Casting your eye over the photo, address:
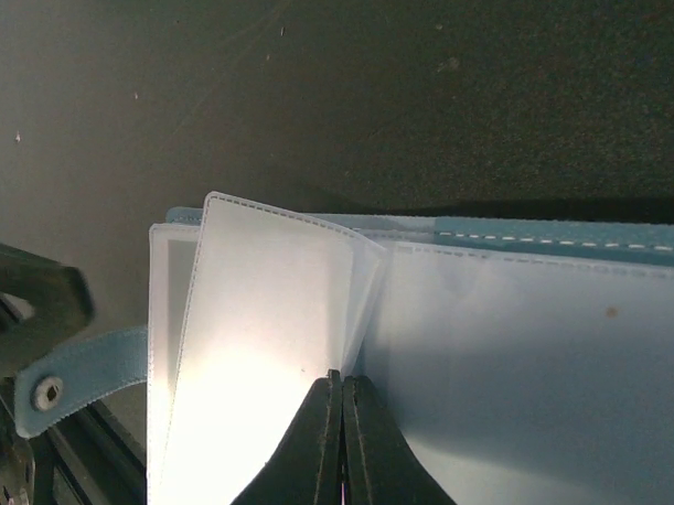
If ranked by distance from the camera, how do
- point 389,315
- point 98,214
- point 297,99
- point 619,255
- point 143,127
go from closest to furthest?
point 619,255, point 389,315, point 297,99, point 143,127, point 98,214

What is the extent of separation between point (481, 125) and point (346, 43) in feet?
0.134

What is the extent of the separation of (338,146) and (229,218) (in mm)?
31

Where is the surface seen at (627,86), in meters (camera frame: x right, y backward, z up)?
(0.046, -0.068, 0.026)

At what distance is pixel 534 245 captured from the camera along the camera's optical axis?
73 millimetres

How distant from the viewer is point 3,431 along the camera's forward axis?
0.267m

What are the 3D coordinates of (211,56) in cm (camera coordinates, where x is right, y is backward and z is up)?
(-4.0, -13.6, 6.3)

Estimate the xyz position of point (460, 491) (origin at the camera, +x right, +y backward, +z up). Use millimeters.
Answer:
(23, -80, -44)

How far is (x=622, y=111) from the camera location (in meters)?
0.068

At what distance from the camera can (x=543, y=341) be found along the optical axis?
7.1 cm

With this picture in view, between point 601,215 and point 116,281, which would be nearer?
point 601,215

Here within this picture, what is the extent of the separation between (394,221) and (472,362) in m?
0.032

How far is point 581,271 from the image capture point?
0.223 feet

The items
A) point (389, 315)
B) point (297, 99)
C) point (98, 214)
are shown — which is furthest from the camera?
point (98, 214)

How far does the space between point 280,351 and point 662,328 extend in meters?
0.071

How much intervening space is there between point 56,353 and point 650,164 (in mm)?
143

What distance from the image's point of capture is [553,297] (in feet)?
0.230

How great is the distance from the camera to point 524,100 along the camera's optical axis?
77 millimetres

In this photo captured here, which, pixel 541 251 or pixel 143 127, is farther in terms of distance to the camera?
pixel 143 127

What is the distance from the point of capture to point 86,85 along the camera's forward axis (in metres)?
0.199

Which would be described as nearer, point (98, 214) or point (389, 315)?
point (389, 315)

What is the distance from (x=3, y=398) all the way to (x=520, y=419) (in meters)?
0.315

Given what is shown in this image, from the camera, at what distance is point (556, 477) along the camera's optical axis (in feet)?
0.231
